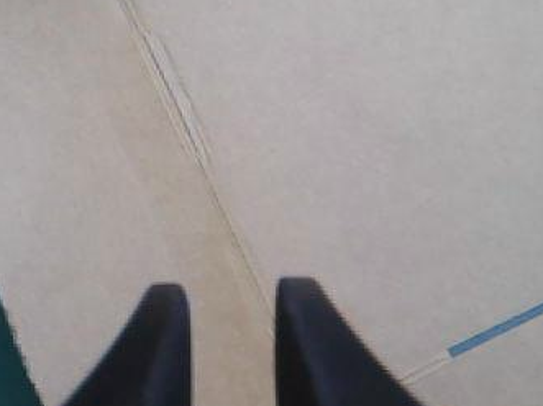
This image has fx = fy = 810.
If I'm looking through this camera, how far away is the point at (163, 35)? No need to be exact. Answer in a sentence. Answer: The distance from the camera to the point at (163, 35) is 0.37 m.
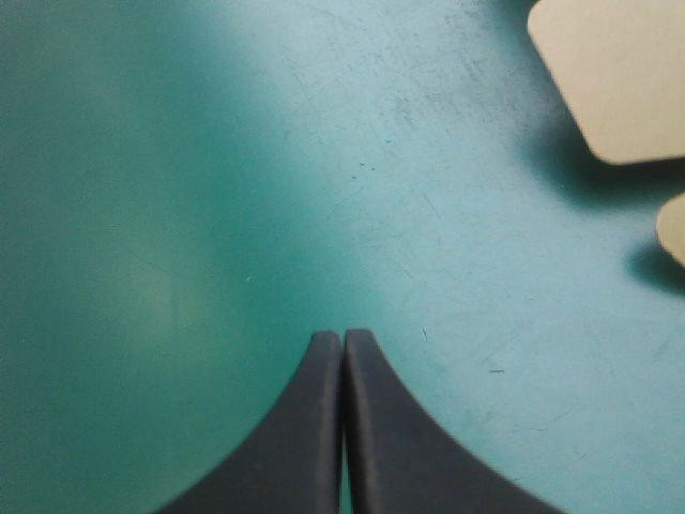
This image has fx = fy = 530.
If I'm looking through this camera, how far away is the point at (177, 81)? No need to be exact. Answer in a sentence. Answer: The distance from the camera to the point at (177, 81) is 0.52 m.
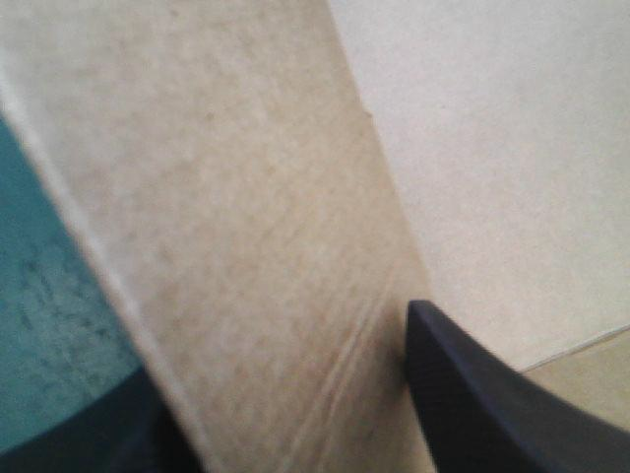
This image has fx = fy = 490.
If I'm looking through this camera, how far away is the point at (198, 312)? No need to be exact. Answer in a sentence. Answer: The distance from the camera to the point at (198, 312) is 0.07 m.
